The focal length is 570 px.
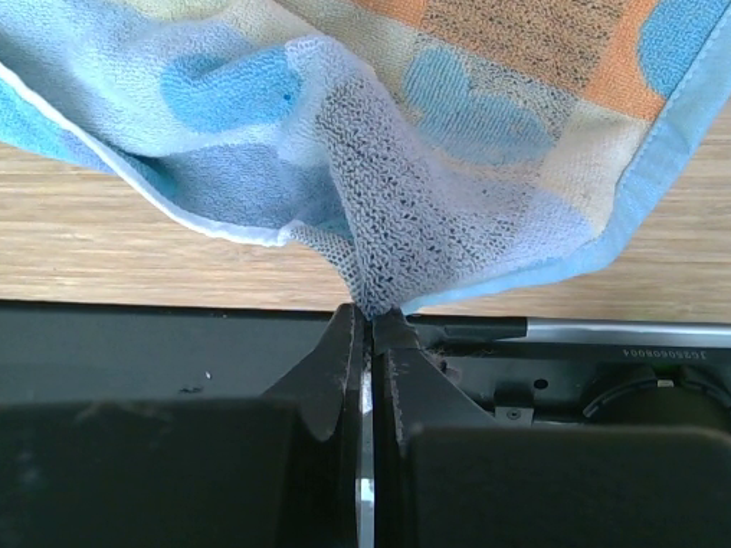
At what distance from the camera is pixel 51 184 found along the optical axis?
0.775 ft

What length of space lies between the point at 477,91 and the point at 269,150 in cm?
7.3

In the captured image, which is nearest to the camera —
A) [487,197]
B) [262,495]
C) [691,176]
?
[262,495]

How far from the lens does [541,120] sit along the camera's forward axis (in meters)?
0.19

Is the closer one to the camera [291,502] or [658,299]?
[291,502]

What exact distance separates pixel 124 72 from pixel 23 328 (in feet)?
0.54

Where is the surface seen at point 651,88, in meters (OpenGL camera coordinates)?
(0.094, 0.061, -0.180)

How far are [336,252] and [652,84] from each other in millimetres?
120

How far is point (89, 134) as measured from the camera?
0.20m

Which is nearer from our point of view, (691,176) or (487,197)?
(487,197)

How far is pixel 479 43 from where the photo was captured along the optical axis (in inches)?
7.08

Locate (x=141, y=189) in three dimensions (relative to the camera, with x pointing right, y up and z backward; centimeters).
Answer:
(-8.1, 3.1, -20.5)

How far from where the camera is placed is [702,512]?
0.100 feet

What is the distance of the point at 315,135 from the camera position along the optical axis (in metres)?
0.17

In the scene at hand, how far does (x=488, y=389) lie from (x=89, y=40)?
0.693 feet

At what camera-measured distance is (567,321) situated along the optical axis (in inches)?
9.52

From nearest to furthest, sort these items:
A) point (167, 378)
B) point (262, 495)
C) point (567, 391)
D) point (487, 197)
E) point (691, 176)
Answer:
point (262, 495) < point (487, 197) < point (691, 176) < point (567, 391) < point (167, 378)

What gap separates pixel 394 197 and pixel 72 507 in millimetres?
132

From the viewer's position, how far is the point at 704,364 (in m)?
0.23

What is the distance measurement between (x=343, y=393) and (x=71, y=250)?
0.701 ft

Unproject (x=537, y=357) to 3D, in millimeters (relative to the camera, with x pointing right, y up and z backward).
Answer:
(75, -36, -245)

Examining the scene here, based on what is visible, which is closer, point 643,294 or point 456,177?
point 456,177

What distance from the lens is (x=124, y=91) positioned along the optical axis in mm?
188
